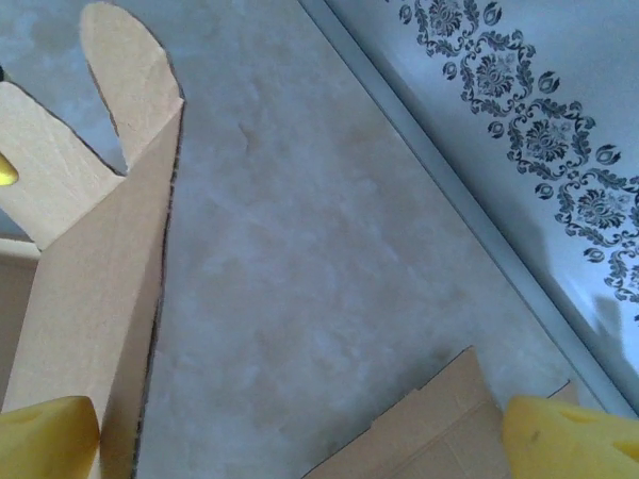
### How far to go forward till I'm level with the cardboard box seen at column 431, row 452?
I'd say 13.9 centimetres.

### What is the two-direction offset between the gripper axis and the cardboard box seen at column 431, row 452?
It's 9.5 centimetres right and 18.1 centimetres down.

